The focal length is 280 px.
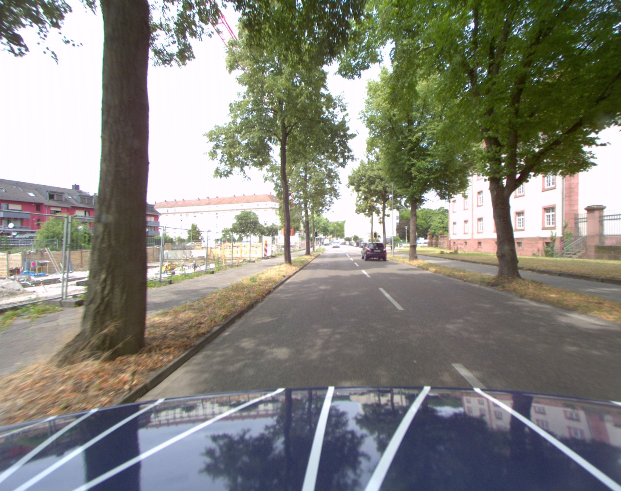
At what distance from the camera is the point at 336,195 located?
29792mm

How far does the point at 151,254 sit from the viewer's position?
213 feet

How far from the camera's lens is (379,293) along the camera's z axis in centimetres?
894

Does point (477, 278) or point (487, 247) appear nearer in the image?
point (477, 278)

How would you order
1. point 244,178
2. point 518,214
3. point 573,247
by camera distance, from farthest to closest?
point 518,214
point 573,247
point 244,178

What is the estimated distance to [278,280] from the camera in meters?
11.9

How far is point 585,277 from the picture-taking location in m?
9.81

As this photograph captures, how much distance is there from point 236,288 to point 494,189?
9516mm

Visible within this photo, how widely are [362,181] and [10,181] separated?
2705 inches

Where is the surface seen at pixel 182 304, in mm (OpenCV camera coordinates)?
(-3290, 1524, 7671)

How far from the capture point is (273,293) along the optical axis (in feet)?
30.7

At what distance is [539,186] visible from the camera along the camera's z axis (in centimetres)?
2350

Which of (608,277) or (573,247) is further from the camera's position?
(573,247)

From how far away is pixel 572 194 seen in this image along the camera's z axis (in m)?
19.9

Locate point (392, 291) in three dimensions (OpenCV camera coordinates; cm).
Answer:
(275, 153, 921)

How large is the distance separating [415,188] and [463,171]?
138 inches

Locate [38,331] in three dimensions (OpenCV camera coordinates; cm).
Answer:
(-477, 152, 540)

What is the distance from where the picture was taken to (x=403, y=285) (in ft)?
33.8

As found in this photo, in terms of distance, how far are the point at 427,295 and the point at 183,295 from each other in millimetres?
7341

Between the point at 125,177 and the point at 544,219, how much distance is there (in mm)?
29636

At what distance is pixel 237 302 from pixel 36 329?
3696 millimetres

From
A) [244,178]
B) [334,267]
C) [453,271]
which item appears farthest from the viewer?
[334,267]

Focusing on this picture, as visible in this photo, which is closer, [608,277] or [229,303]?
[229,303]
